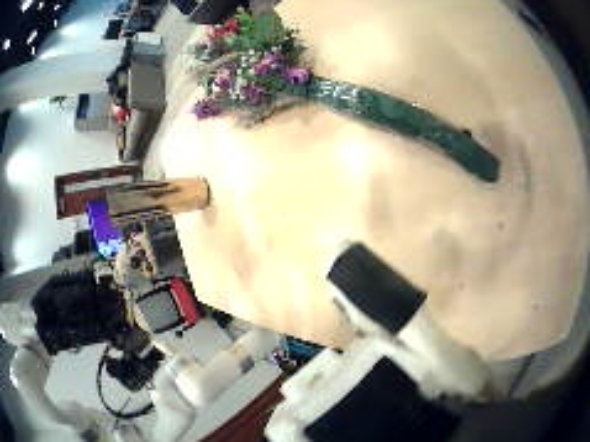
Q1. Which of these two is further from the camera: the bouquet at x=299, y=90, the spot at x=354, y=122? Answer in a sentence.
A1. The more distant is the spot at x=354, y=122.

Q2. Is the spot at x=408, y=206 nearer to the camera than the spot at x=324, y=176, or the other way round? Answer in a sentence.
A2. It looks like the spot at x=408, y=206 is nearer.

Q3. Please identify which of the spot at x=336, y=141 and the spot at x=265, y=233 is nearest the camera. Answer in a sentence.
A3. The spot at x=336, y=141 is in front.

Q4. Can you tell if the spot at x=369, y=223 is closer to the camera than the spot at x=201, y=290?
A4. Yes.

